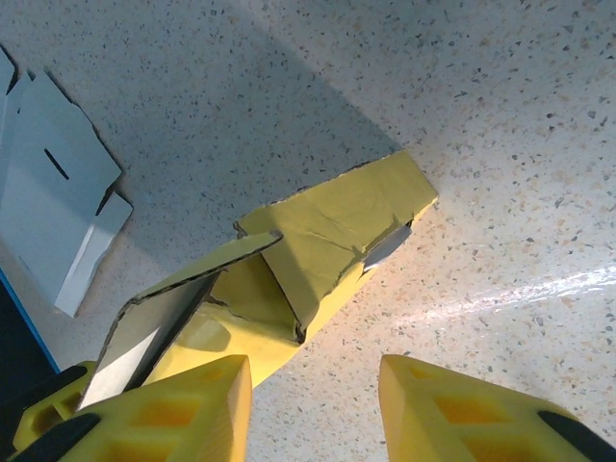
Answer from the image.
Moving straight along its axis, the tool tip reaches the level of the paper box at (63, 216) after 286 mm.
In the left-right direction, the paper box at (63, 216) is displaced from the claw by 258 mm to the left.
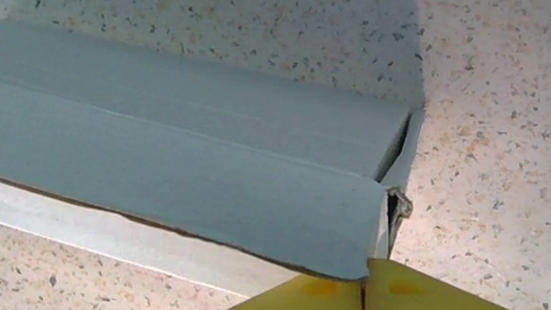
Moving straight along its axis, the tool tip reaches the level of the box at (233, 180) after 18 mm.
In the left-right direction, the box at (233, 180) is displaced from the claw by 25 mm to the left.
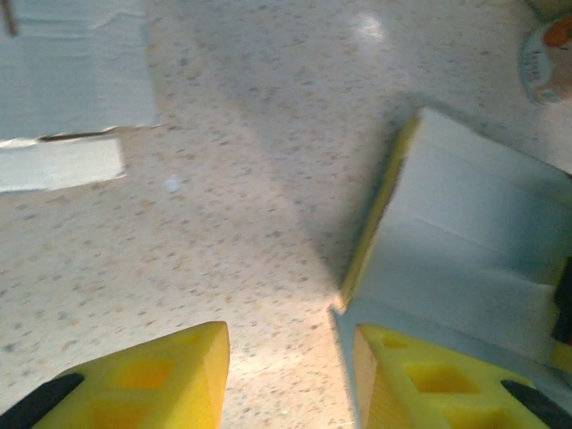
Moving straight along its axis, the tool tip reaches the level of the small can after 262 mm.
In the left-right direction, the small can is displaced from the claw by 218 mm to the right.
